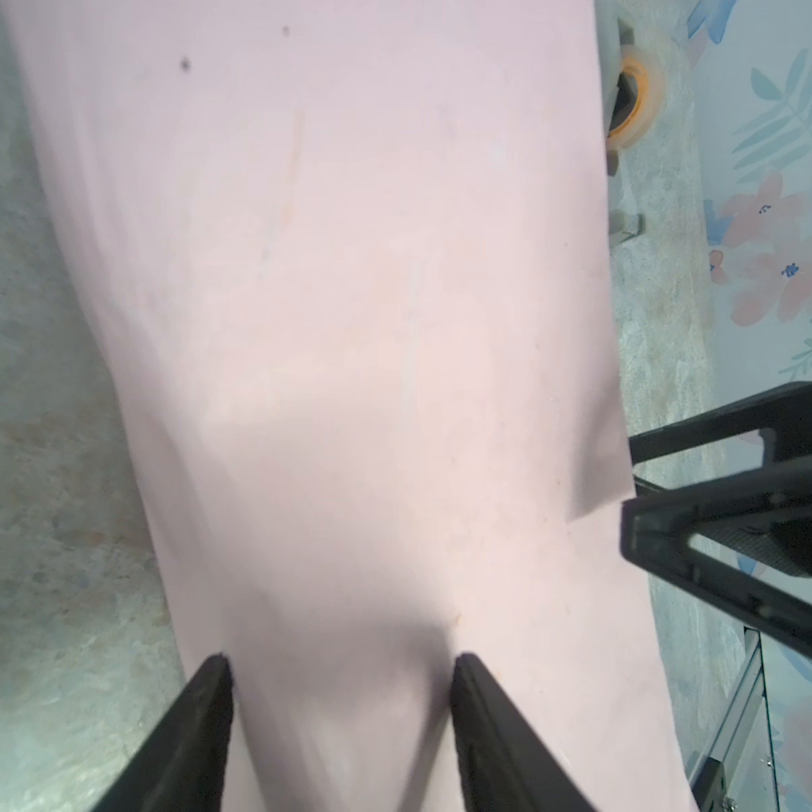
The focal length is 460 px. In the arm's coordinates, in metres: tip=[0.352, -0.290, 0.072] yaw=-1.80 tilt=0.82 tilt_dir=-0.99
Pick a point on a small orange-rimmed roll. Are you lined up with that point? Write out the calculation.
Small orange-rimmed roll: pixel (634, 92)
Going straight down, the gripper lands at: (341, 679)
Offset right in the picture: about 0.193 m
Offset up in the picture: about 0.219 m
Picture right, in the arm's axes = (cos(yaw), sin(yaw)) = (cos(-1.80), sin(-1.80)) = (-0.227, -0.974)
Picture up, in the arm's axes = (-sin(yaw), cos(yaw)) = (0.974, -0.227)
Move = offset right * picture right + offset up * picture up = 0.193 * (-0.227, -0.974) + 0.219 * (0.974, -0.227) = (0.169, -0.238) m
Goal = tip + move = (0.352, -0.290) + (0.169, -0.238) = (0.521, -0.528) m
Length of the move = sqrt(0.169^2 + (-0.238)^2) = 0.292 m
Lined up (within 0.02 m)? 0.292 >= 0.02, so no
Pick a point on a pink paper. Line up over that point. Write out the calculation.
Pink paper: pixel (375, 317)
Going straight down, the gripper lands at: (341, 679)
Offset right in the picture: about -0.014 m, after correcting for the viewing angle (in raw pixels, the point is right of the landing spot)
Offset up in the picture: about 0.063 m
Picture right, in the arm's axes = (cos(yaw), sin(yaw)) = (cos(-1.80), sin(-1.80)) = (-0.227, -0.974)
Picture up, in the arm's axes = (-sin(yaw), cos(yaw)) = (0.974, -0.227)
Move = offset right * picture right + offset up * picture up = -0.014 * (-0.227, -0.974) + 0.063 * (0.974, -0.227) = (0.065, -0.001) m
Goal = tip + move = (0.352, -0.290) + (0.065, -0.001) = (0.417, -0.291) m
Length of the move = sqrt(0.065^2 + (-0.001)^2) = 0.065 m
Lined up to begin with (within 0.02 m)? 0.065 >= 0.02, so no
